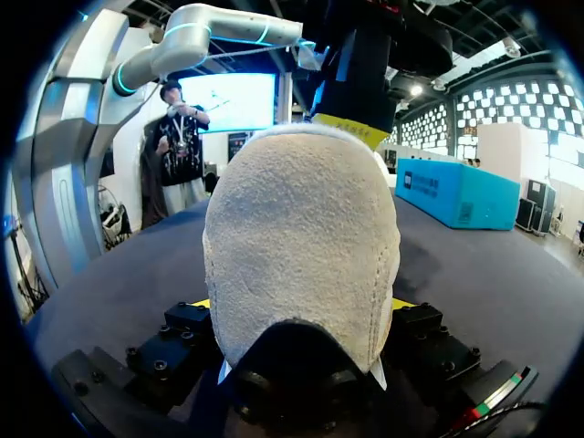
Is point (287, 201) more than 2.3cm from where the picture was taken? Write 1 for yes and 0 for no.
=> 1
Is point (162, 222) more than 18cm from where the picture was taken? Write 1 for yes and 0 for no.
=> 1
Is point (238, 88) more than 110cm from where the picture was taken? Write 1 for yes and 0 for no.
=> 1
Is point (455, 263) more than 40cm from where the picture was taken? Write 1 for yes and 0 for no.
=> 0
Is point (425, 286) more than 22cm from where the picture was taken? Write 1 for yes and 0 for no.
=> 0
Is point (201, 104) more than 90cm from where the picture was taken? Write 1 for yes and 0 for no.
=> 1
